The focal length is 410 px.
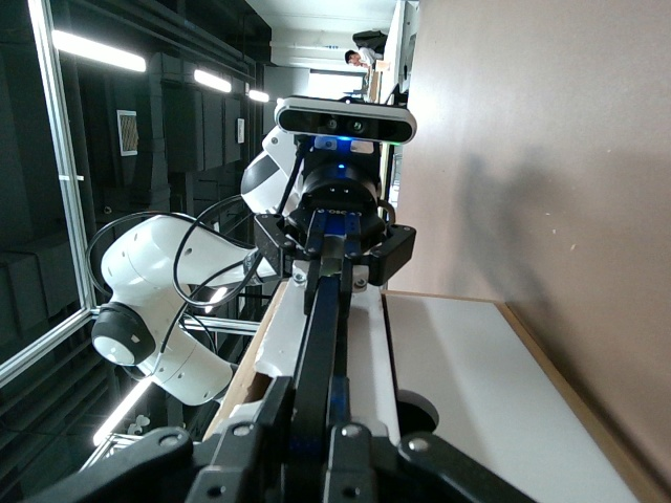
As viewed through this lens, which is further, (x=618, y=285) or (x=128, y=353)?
(x=128, y=353)

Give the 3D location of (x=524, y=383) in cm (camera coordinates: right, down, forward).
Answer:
(11.5, 8.0, 24.9)

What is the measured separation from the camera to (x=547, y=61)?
32.8 centimetres

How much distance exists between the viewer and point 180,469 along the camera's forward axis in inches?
4.12

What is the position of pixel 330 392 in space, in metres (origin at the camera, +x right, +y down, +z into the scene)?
(-0.003, 0.050, 0.144)

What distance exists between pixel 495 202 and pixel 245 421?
371 millimetres

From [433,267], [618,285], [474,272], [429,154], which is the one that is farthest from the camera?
[429,154]

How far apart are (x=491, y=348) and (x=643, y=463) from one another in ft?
0.352

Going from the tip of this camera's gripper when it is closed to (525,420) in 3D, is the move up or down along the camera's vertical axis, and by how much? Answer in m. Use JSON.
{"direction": "down", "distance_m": 0.030}

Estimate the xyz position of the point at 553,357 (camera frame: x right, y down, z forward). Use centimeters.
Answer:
(15.0, 7.3, 28.2)

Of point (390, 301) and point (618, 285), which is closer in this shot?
point (618, 285)

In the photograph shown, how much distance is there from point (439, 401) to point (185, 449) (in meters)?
0.156

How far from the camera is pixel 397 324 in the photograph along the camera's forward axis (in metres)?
0.309

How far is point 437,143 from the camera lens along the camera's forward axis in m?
0.770

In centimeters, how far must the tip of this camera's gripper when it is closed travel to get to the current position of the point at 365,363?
7.5

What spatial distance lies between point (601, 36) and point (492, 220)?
204 mm

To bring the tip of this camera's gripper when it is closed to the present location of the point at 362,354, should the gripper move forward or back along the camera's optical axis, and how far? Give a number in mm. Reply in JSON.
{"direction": "forward", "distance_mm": 77}

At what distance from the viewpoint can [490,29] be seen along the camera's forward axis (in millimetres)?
492

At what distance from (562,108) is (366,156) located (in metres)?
0.149

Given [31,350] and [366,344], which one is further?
[31,350]

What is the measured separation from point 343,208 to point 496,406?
0.544 feet

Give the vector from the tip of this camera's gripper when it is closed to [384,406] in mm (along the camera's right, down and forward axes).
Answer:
(34, 17, 40)

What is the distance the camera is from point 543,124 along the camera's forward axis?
325 millimetres

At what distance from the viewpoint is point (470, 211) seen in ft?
1.688

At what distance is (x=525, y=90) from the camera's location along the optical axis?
0.367 metres

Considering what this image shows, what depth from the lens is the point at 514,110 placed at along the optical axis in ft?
1.285

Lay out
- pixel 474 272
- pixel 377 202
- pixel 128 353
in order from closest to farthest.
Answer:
pixel 377 202
pixel 474 272
pixel 128 353
